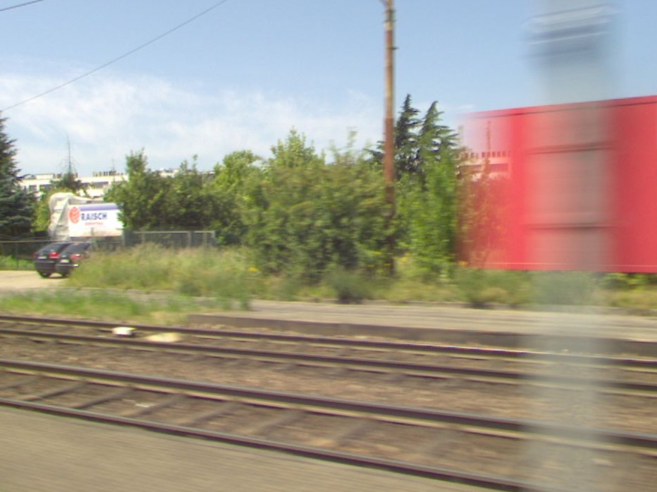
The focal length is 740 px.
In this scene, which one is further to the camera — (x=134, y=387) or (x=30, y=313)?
(x=30, y=313)

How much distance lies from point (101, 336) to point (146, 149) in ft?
73.4

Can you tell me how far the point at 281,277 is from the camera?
844 inches

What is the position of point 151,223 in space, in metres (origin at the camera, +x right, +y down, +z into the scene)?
(-8.19, -0.98, 33.55)

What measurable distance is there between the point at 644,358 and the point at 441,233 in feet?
35.1

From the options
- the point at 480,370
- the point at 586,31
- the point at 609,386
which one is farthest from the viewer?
the point at 480,370

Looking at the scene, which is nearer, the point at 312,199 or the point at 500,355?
the point at 500,355

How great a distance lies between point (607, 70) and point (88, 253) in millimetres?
26207

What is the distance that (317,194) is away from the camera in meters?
21.1

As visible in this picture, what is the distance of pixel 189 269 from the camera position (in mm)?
23956

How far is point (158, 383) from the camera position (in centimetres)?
781

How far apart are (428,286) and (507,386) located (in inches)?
462

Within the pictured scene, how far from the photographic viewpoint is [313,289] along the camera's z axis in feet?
66.4

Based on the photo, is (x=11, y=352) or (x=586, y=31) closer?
(x=586, y=31)

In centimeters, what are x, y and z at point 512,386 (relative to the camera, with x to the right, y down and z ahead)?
(197, 146, 804)

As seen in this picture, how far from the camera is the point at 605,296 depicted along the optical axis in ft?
6.23

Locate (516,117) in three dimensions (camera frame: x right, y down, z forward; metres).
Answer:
(0.50, -0.33, 2.00)

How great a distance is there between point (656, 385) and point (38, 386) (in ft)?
22.9

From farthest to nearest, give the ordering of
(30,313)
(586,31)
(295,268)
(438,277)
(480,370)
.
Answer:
(295,268)
(438,277)
(30,313)
(480,370)
(586,31)

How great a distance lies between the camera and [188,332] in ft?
39.6

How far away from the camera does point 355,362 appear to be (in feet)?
29.2

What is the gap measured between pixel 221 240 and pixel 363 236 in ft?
50.7

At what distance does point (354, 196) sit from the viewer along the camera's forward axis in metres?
20.5
